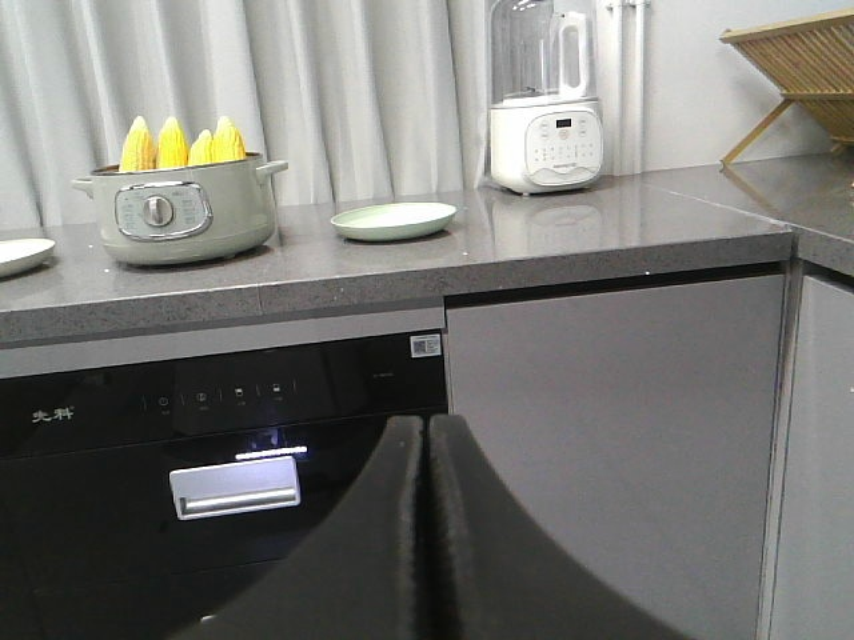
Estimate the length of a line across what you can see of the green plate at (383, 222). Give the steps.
True size ≈ 17.6 cm
Opposite edges: (336, 227), (453, 215)
Apparent size = √((453 − 336)² + (227 − 215)²) = 118 px
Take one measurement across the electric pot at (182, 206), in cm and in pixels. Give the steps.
True size ≈ 12.6 cm
Opposite edges: (179, 169), (188, 261)
Apparent size = √((188 − 179)² + (261 − 169)²) = 92 px
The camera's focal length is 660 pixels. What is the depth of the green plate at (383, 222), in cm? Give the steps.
Distance = focal length × true size ÷ apparent size = 660 × 17.6 ÷ 118 = 98.4 cm
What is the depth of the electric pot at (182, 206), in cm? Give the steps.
Distance = focal length × true size ÷ apparent size = 660 × 12.6 ÷ 92 = 90.4 cm
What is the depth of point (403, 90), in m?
1.358
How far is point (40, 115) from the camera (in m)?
1.325
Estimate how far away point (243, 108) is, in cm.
132.6
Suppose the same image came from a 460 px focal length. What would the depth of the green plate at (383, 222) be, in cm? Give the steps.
Distance = focal length × true size ÷ apparent size = 460 × 17.6 ÷ 118 = 68.6 cm
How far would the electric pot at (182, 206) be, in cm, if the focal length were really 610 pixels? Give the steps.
Distance = focal length × true size ÷ apparent size = 610 × 12.6 ÷ 92 = 83.5 cm
